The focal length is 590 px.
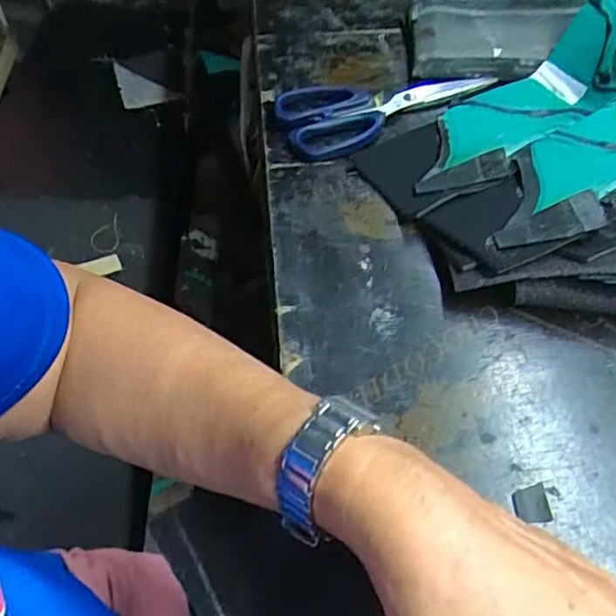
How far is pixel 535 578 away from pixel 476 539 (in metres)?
0.02

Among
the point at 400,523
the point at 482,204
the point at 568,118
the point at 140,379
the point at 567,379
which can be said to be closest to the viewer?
the point at 400,523

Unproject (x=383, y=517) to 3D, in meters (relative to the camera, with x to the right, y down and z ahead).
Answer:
(0.025, 0.069, 0.195)

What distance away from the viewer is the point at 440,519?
19.4 cm

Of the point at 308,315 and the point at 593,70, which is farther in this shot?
the point at 593,70

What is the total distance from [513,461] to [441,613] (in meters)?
0.14

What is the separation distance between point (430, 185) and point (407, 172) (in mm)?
20

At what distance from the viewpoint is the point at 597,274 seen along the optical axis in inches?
12.96

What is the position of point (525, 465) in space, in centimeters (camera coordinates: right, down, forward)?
(11.3, 8.2, 30.7)

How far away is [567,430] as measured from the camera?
12.49 inches

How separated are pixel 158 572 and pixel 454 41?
1.486 feet

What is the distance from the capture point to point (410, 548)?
0.620 ft

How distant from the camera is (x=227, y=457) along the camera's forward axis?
242 millimetres

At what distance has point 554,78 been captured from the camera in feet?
1.54

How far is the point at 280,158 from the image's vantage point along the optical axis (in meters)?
0.44

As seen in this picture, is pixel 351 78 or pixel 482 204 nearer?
pixel 482 204

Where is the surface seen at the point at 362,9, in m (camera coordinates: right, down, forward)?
(0.049, -0.268, 0.530)

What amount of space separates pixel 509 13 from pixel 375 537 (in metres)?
0.46

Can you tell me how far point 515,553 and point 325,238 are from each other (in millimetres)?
247

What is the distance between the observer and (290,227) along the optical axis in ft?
1.31

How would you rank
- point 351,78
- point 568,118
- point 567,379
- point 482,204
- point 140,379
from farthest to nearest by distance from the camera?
point 351,78 > point 568,118 > point 482,204 > point 567,379 > point 140,379

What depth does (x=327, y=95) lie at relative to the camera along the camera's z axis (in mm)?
465

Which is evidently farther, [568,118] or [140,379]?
[568,118]
